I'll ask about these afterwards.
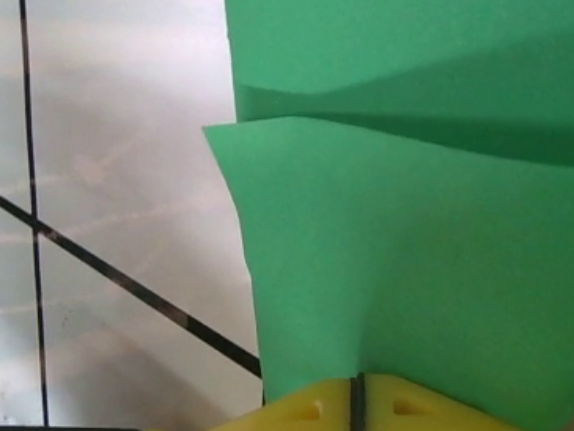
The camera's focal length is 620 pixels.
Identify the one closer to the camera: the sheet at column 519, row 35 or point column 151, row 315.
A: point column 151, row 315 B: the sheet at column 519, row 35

B

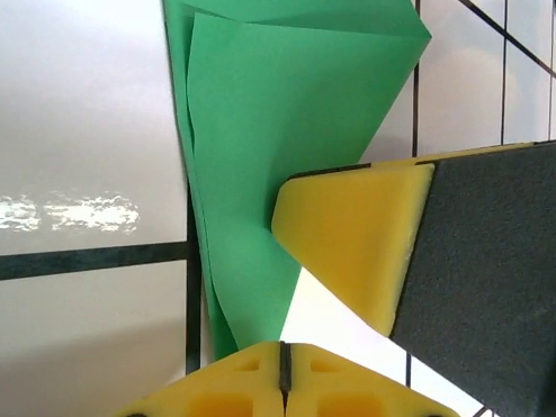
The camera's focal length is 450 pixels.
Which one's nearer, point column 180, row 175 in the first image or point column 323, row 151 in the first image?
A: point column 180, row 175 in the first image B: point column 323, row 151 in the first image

B

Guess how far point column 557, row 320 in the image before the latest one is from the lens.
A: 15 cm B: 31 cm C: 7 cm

C

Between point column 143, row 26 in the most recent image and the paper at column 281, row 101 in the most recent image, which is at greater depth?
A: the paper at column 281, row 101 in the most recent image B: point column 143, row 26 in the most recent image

A

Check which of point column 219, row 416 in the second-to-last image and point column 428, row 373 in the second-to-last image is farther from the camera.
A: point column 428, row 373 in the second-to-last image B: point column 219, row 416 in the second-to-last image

B

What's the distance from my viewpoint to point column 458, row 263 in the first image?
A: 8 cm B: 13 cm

A

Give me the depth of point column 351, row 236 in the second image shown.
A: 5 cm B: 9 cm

B

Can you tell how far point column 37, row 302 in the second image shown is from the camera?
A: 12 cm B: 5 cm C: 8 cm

C

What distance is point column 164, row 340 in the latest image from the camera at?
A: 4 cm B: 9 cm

B

